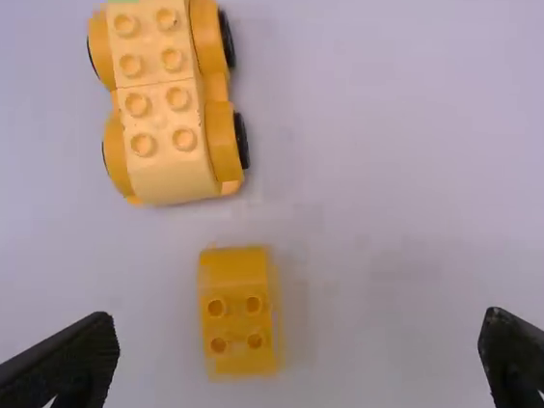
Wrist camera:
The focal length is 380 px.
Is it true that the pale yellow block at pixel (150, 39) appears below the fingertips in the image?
No.
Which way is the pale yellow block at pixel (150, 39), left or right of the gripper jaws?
Left.
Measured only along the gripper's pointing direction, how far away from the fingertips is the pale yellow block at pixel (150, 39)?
That'd be 4 in.
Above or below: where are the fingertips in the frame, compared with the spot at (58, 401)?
The fingertips appear above the spot at (58, 401) in the frame.
